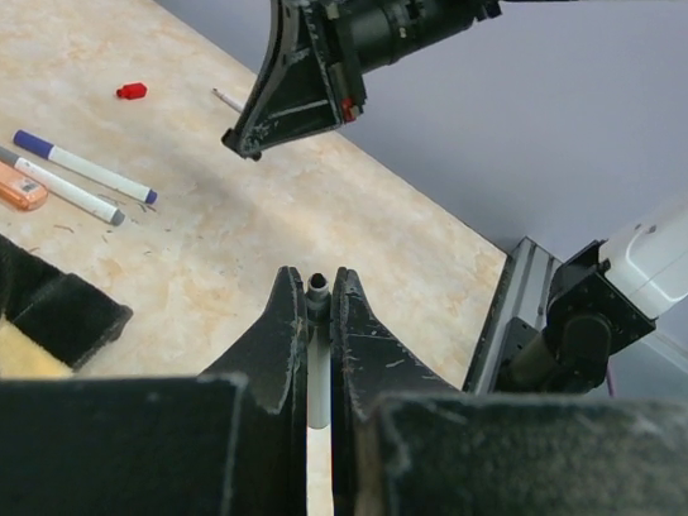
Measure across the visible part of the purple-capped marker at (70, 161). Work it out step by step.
True size ≈ 12.5 cm
Edge pixels: (14, 135), (155, 200)
Apparent size = √((155 - 14)² + (200 - 135)²) = 155 px
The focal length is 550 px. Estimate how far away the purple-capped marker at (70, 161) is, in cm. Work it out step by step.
Distance from the camera = focal length × true size / apparent size = 550 × 12.5 / 155 = 44.4 cm
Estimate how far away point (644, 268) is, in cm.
40.6
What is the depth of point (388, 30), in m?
0.389
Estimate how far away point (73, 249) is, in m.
0.398
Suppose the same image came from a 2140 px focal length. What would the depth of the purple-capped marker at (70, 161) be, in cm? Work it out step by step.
Distance from the camera = focal length × true size / apparent size = 2140 × 12.5 / 155 = 172.6 cm
